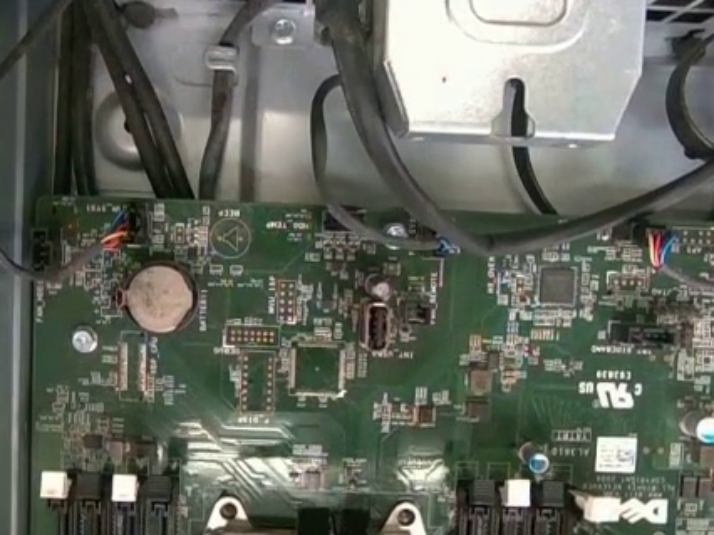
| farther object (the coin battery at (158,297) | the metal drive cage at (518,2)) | The coin battery |
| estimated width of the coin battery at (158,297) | 2.1 cm |
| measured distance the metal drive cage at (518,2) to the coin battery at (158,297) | 12.7 cm |
